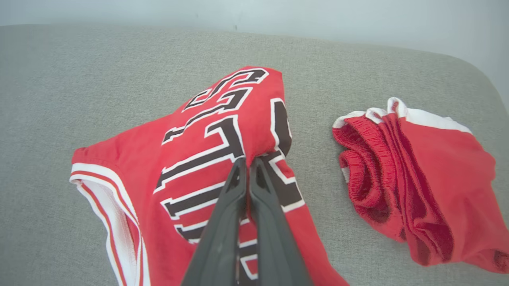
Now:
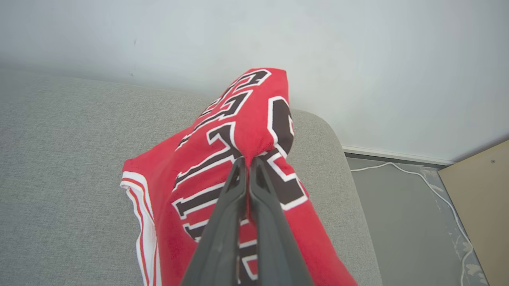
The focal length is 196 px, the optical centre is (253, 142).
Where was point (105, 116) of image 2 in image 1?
[233, 62]
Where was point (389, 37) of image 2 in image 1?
out of view
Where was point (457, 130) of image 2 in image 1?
out of view
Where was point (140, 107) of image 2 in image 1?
[263, 52]
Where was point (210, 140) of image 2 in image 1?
moved
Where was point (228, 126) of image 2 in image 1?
moved
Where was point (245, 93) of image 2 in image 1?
moved
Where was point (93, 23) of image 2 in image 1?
out of view
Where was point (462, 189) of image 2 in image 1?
out of view
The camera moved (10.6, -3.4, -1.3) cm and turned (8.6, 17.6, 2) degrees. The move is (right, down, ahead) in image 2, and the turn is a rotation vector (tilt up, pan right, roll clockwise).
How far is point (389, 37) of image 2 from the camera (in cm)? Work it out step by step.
In image 1: out of view, so can't triangulate
Depth ~ 39.5 cm
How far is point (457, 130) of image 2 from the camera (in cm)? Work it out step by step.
In image 1: out of view, so can't triangulate
Depth ~ 65.3 cm
